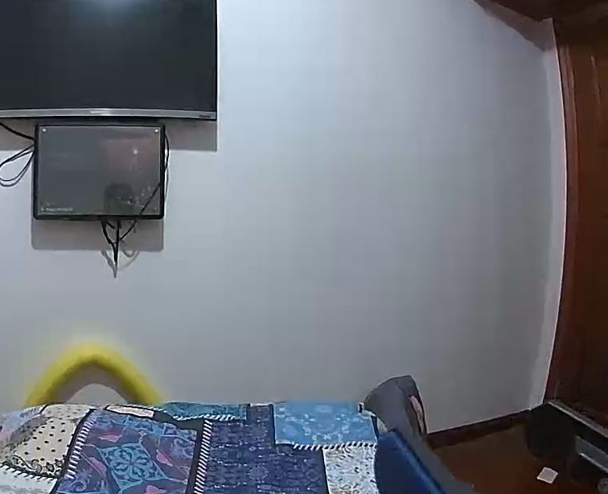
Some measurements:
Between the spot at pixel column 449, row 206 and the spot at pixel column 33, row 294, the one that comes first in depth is the spot at pixel column 33, row 294.
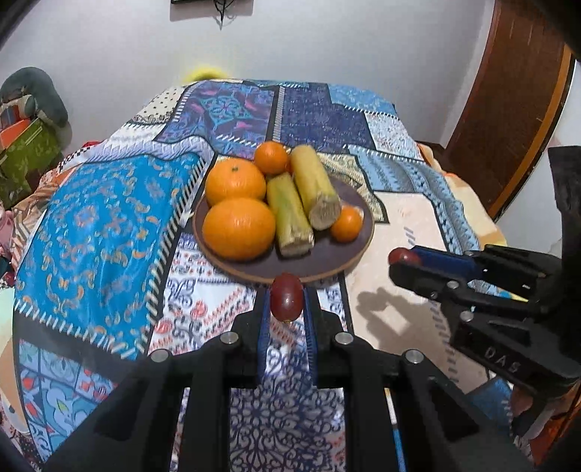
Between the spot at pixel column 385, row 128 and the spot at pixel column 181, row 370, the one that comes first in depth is the spot at pixel column 181, row 370.
